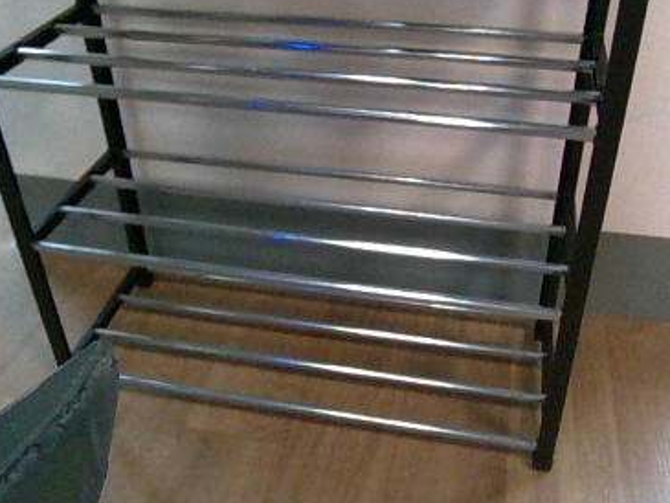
Along the viewing direction, how far away is the spot at pixel 507,158 in metres?
0.781m
Work out how far the spot at pixel 57,489 is from the camera's viewpoint. I need it in metres.
0.085m
Depth to the shoe rack at pixel 601,123, please. I need it in metres.
0.484m
Range to the spot at pixel 485,415 in metres?
0.739m
The spot at pixel 377,331 nearer to the lens than the spot at pixel 101,463?
No
depth from camera for the spot at pixel 562,428
I need it in metres.
0.726m
